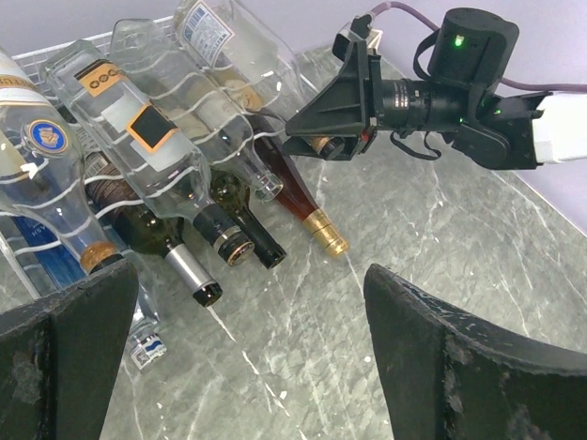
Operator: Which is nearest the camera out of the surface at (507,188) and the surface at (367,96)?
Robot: the surface at (367,96)
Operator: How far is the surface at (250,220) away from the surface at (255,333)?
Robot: around 13.1 cm
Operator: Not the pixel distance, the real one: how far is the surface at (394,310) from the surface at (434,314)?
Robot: around 2.1 cm
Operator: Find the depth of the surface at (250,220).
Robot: around 47.8 cm
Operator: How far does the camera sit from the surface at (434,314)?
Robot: around 9.7 cm
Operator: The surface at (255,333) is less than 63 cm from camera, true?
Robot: yes
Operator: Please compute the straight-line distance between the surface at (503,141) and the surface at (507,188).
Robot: around 35.2 cm
